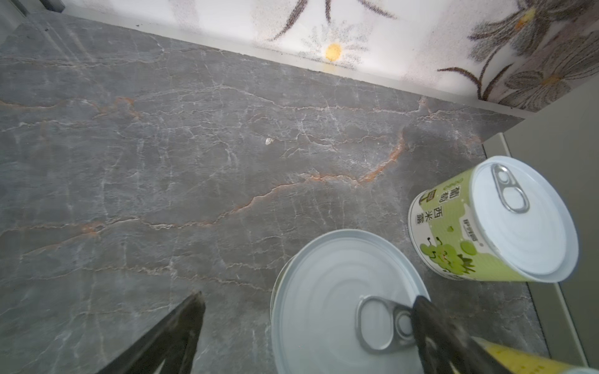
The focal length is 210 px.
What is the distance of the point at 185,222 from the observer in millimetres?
150

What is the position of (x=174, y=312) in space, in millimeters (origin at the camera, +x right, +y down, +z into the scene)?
(-51, 46, 80)

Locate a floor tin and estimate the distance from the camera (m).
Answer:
(337,291), 0.095 m

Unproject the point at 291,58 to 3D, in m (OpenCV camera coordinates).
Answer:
(-0.017, -0.138, 0.243)

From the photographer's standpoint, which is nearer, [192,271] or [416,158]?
[192,271]

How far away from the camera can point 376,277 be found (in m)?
0.100

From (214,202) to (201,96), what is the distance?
9.8cm

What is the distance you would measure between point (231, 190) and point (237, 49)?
0.156 meters

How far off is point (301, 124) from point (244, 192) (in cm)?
8.2

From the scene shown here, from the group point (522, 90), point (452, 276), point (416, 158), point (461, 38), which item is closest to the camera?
point (452, 276)

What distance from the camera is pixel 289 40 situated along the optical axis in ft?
0.816

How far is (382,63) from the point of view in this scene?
266 mm

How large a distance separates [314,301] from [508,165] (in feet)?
0.517

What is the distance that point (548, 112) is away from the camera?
0.183 metres

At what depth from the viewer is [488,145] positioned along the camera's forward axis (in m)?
0.229

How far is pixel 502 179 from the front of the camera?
14.0cm

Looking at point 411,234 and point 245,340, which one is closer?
point 245,340

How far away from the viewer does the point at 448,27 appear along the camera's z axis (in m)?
0.229
